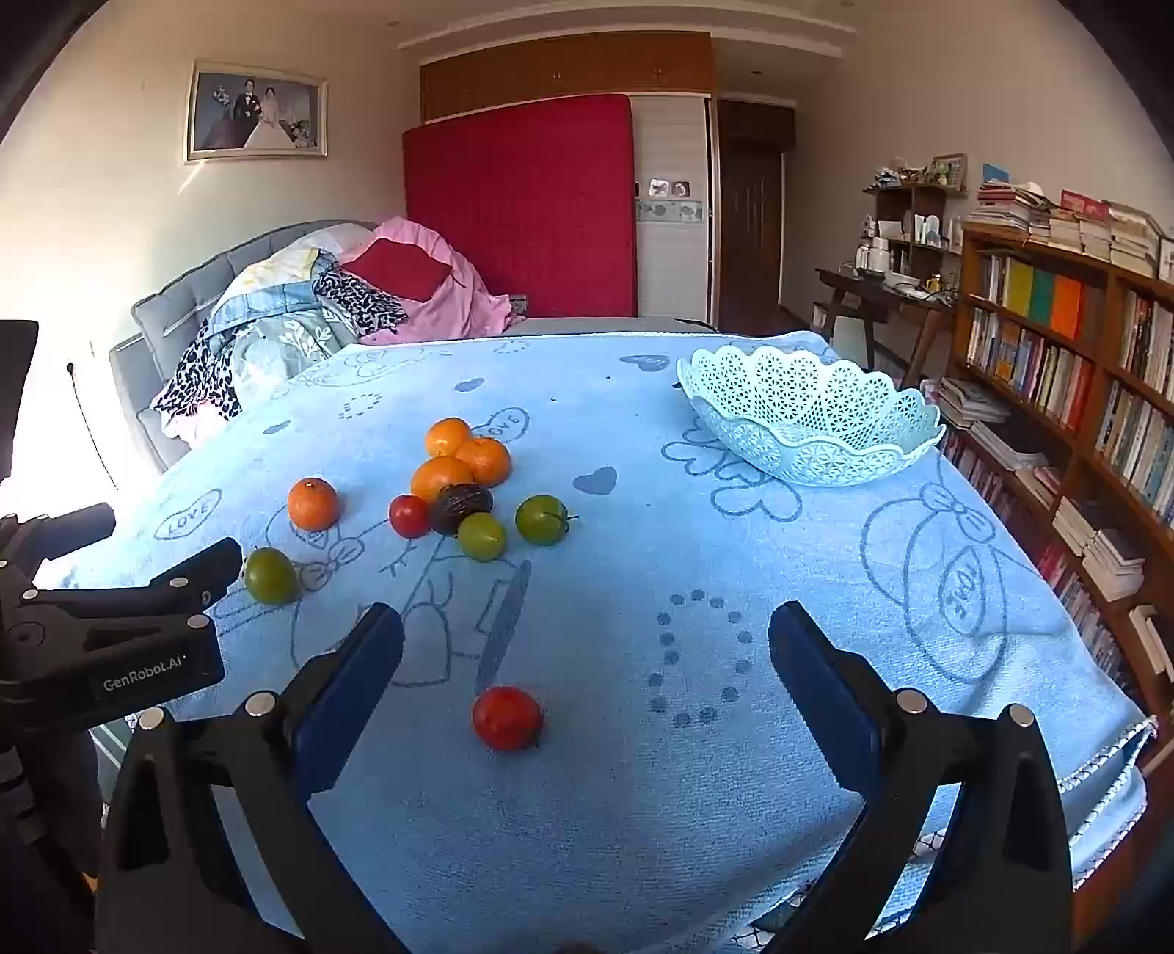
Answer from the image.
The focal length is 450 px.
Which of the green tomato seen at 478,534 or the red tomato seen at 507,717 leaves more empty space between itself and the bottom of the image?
the green tomato
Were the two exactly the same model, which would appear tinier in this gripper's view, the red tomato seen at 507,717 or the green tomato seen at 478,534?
the green tomato
